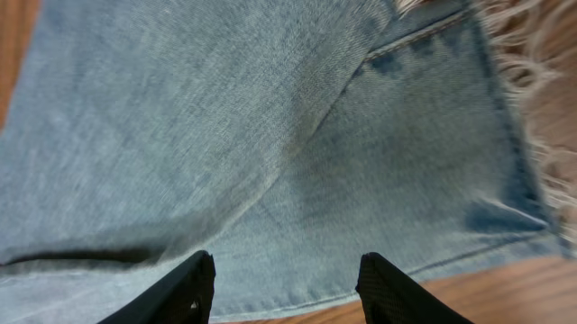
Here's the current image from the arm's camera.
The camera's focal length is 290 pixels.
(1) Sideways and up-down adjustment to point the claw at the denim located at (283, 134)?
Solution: Just 1 mm to the left and 22 mm up.
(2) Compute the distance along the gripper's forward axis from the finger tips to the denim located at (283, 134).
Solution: Roughly 68 mm.
